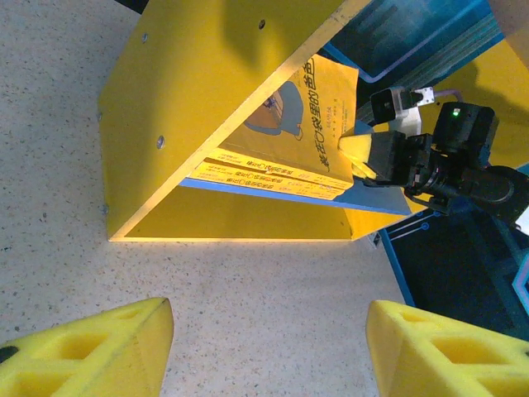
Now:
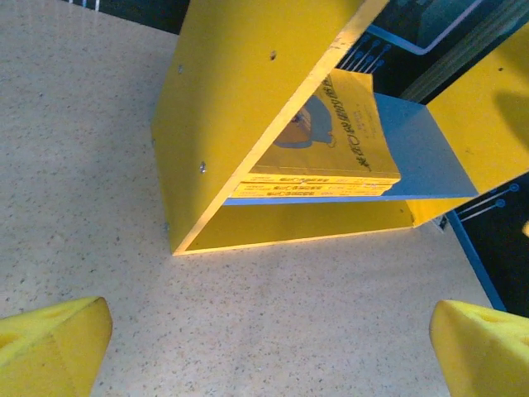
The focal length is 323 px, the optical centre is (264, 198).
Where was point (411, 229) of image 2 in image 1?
[349, 242]
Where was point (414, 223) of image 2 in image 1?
[352, 237]
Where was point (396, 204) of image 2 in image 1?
[338, 216]
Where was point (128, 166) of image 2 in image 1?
[66, 137]
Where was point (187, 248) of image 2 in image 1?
[126, 234]
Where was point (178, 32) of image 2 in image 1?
[140, 10]
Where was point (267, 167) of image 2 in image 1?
[236, 146]
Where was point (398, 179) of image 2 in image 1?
[351, 184]
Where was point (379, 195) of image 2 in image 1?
[331, 200]
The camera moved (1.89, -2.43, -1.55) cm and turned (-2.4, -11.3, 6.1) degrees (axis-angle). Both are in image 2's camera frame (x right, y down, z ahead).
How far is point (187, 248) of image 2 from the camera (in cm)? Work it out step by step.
In image 1: (126, 234)
Lens distortion: small
Without the rotation = (126, 234) rotated by (2.4, 11.3, -6.1) degrees = (200, 229)
Disparity in y = 229 − 248 = -19 px
Pixels from centre = 229 − 198 = 31 px
Depth = (focal length × move down − pixels from centre × move ahead) ÷ disparity = (323 × (-2.43) − 31 × (-1.55)) ÷ (-19) = (-784.89 − (-48.05)) ÷ (-19) = -736.84 ÷ (-19) = 38.8 cm
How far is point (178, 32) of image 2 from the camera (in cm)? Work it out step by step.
In image 1: (140, 10)
Lens distortion: small
Without the rotation = (140, 10) rotated by (2.4, 11.3, -6.1) degrees = (188, 14)
Disparity in y = 14 − 32 = -18 px
Pixels from centre = 14 − 198 = -184 px
Depth = (focal length × move down − pixels from centre × move ahead) ÷ disparity = (323 × (-2.43) − (-184) × (-1.55)) ÷ (-18) = (-784.89 − 285.2) ÷ (-18) = -1070.09 ÷ (-18) = 59.4 cm
